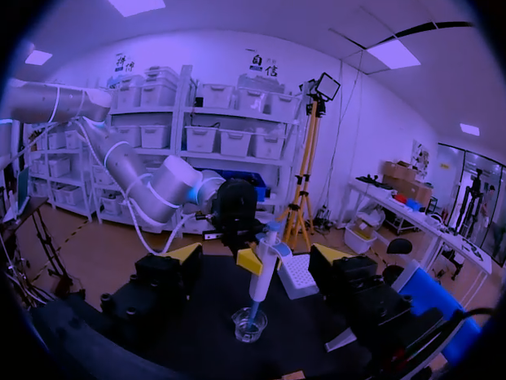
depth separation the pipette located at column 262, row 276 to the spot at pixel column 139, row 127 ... 119 centimetres.
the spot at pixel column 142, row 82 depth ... 122 centimetres.
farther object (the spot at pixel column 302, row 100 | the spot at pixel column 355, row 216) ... The spot at pixel column 355, row 216.
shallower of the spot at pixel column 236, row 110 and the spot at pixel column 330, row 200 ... The spot at pixel column 236, row 110.
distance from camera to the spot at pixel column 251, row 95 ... 143 centimetres.
